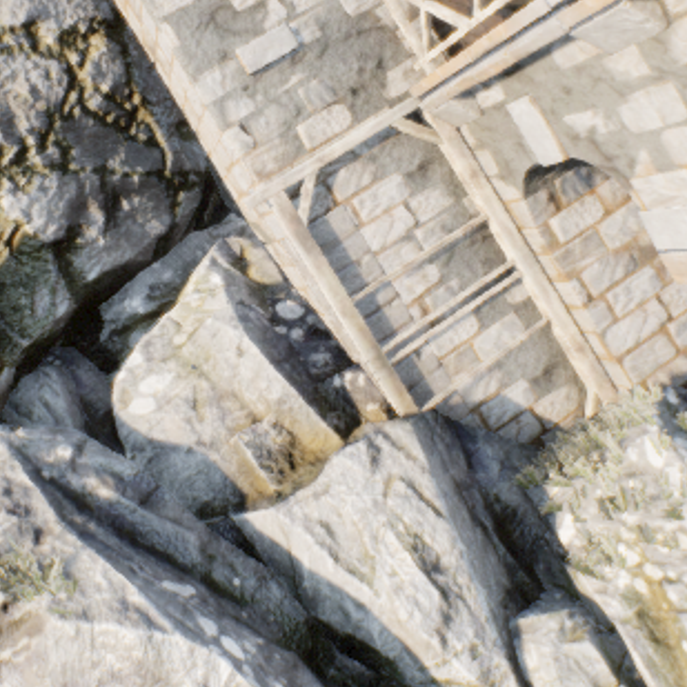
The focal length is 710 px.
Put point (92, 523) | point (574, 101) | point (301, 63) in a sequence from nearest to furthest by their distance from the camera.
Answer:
point (574, 101) < point (92, 523) < point (301, 63)

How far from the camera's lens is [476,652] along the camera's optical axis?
7.54 metres

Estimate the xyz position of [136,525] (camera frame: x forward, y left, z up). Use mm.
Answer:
(7756, 2229, -1878)

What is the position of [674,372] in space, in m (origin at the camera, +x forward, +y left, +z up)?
(9.32, -3.90, -0.24)

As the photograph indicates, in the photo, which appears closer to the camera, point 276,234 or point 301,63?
point 301,63

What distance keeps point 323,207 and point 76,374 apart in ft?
13.2

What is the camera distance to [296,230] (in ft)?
27.1

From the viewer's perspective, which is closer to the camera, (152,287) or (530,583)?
(530,583)

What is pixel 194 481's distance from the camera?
334 inches

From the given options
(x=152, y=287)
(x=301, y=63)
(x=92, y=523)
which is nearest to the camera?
(x=92, y=523)

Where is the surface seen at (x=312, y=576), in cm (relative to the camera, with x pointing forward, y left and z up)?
(780, 38, -231)

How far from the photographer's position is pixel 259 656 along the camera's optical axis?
705 centimetres

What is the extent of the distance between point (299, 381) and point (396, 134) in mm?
3276

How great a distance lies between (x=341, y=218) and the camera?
858 centimetres

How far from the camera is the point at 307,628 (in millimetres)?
7788

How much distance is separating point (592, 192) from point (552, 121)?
6.60 ft

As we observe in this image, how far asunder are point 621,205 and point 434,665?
5512 mm

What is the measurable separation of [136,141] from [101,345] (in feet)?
9.62

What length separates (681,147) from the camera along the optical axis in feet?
19.5

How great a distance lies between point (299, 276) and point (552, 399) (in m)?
3.51

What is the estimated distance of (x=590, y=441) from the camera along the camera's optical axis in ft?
29.9

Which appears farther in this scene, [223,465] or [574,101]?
[223,465]

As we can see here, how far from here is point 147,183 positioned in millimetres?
9368
